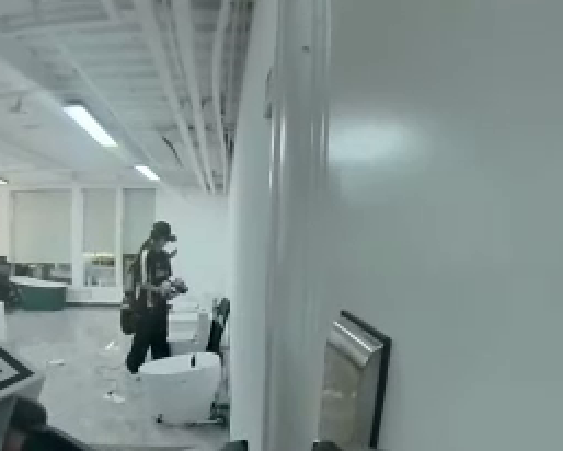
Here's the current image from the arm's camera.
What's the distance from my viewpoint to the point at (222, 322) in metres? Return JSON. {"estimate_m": 3.17}
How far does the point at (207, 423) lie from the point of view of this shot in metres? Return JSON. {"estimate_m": 2.34}
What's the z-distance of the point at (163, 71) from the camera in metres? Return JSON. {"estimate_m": 1.95}
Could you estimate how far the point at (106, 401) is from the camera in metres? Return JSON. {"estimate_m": 2.49}
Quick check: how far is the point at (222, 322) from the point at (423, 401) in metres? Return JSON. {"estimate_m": 3.24}
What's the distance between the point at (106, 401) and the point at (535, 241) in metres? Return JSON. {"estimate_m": 3.32}
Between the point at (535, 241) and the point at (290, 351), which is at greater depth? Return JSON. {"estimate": "point at (290, 351)"}
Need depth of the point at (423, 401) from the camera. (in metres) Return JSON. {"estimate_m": 0.12}
